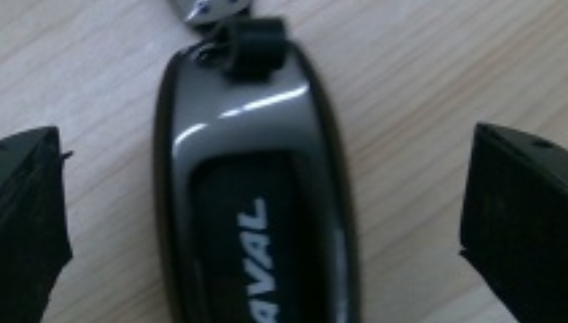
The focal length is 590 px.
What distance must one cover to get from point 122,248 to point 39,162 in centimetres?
5.4

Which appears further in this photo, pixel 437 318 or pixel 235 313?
pixel 437 318

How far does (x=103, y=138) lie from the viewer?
132mm

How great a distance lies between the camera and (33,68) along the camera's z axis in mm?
130

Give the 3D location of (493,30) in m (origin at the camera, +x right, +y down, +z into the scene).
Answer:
(0.048, -0.030, 0.140)

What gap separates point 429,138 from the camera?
0.14 meters

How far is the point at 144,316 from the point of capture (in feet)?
0.44

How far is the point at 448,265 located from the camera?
0.14m

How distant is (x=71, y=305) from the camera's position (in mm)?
133

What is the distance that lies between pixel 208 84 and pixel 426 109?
53 millimetres

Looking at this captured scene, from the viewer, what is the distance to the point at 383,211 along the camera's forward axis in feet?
0.46

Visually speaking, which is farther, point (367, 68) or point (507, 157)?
point (367, 68)

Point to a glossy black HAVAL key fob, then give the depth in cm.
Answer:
(259,278), 11.7 cm

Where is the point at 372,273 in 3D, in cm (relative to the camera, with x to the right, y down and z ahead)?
(2.0, 2.5, 14.0)

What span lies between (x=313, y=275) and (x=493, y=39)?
70 mm

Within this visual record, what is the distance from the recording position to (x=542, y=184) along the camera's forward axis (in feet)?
0.28

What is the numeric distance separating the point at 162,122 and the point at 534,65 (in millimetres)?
86
